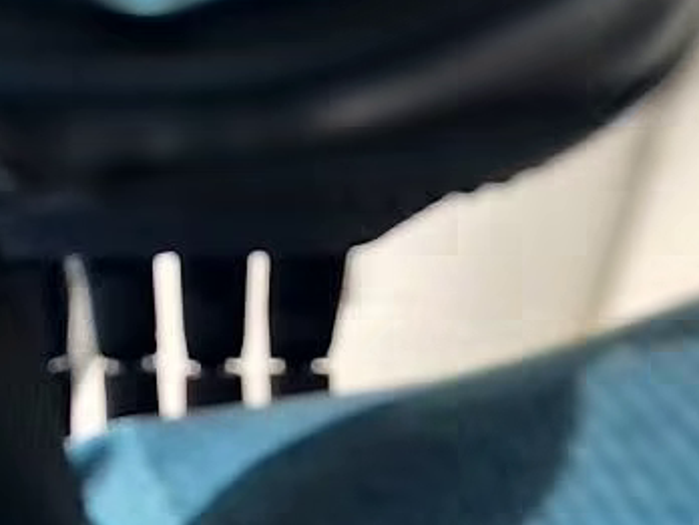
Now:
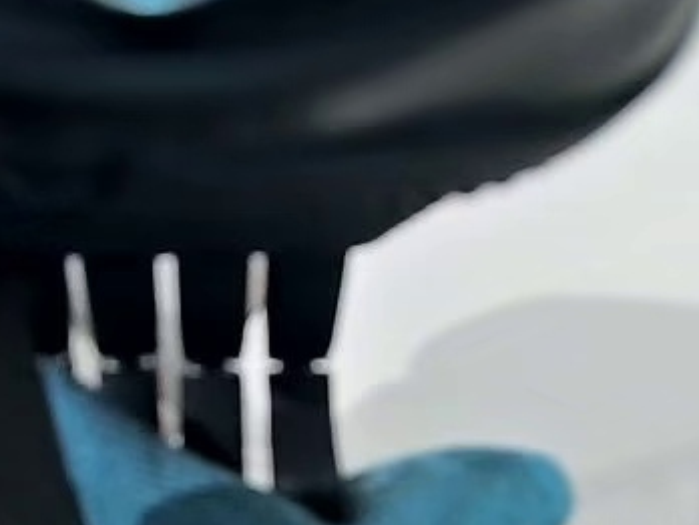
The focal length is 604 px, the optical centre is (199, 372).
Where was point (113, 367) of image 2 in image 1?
moved
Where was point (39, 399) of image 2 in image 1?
on the gripper
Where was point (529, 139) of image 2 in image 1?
on the gripper
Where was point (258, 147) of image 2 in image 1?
on the gripper
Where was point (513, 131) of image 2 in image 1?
on the gripper
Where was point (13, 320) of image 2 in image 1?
on the gripper
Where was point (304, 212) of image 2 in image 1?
on the gripper
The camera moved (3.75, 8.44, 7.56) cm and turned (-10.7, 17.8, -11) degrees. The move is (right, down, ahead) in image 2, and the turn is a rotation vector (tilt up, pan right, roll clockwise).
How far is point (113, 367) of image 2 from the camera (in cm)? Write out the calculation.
Same point in image 1: it moved, so can't triangulate
Estimated depth ≈ 10.6 cm
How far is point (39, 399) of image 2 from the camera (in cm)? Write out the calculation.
Same point in image 1: it moves with the camera, so can't triangulate
Estimated depth ≈ 7.2 cm
